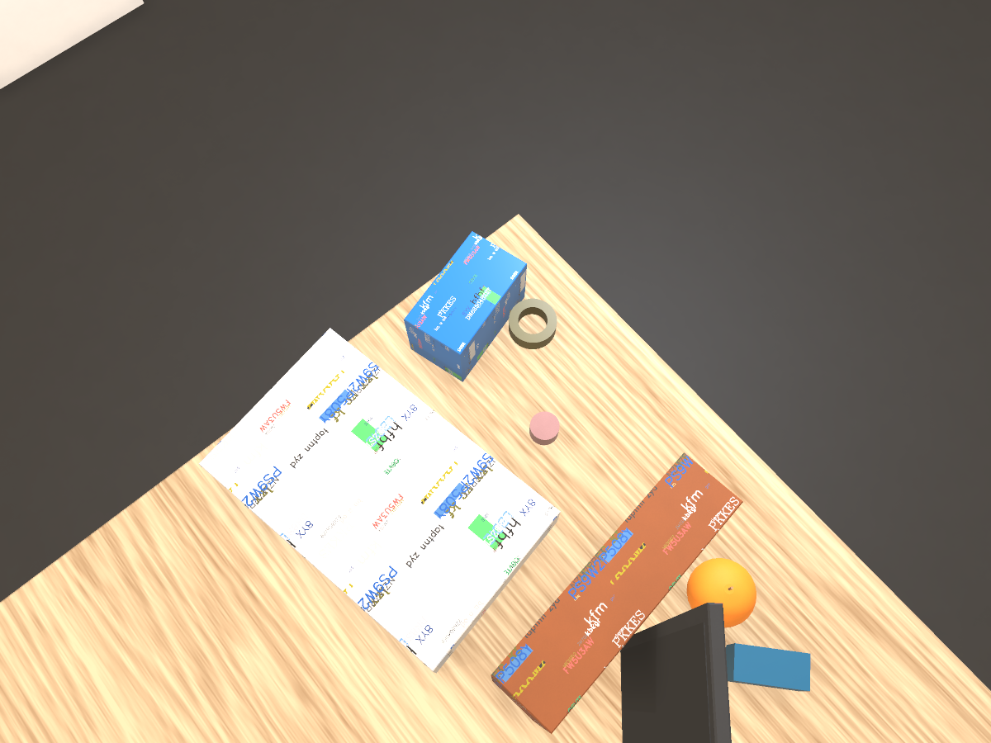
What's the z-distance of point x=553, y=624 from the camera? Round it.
~0.57 m
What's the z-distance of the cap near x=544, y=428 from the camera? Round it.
~0.89 m
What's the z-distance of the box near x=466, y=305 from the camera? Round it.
~0.87 m
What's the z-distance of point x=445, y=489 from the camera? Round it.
~0.83 m
